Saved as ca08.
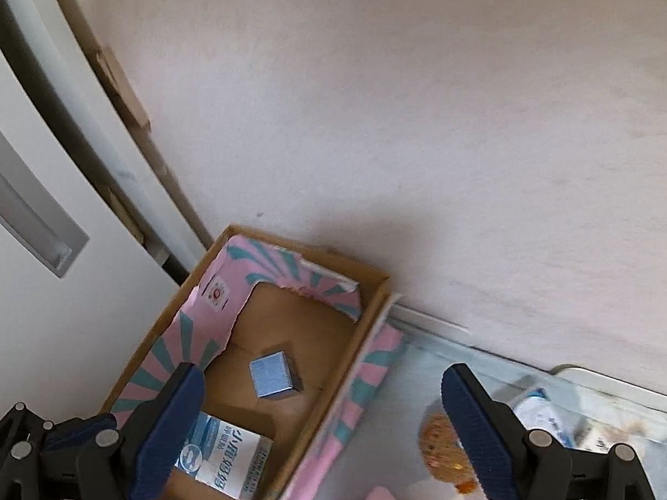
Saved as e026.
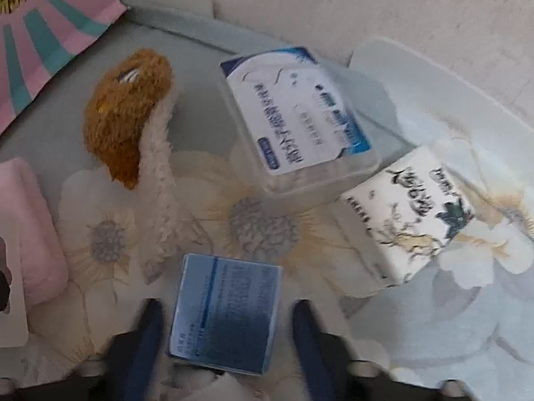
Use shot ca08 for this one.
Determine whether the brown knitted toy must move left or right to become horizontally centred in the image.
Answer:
Left.
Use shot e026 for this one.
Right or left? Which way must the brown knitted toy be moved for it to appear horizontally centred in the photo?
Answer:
Right.
